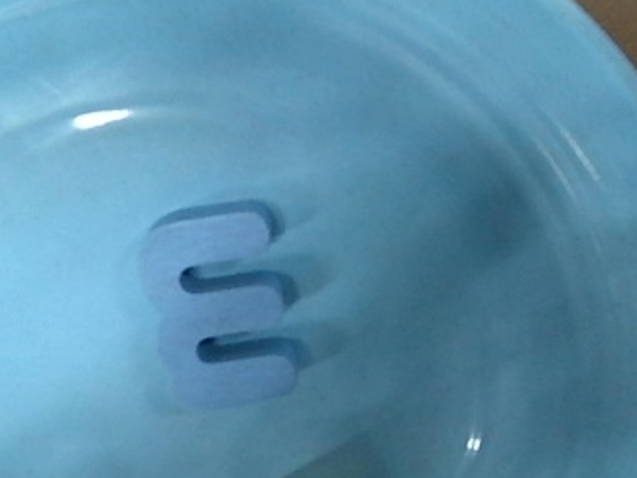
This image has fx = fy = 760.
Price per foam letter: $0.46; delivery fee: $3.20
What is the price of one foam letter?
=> $0.46 per letter
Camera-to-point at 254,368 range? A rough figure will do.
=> about 6 inches
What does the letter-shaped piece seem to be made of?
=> It seems to be made of foam.
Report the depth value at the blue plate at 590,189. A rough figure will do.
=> about 5 inches
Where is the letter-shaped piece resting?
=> It is lying on the shiny light blue dish.
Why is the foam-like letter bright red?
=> The letter isn't red; it is a blue-purple colour.
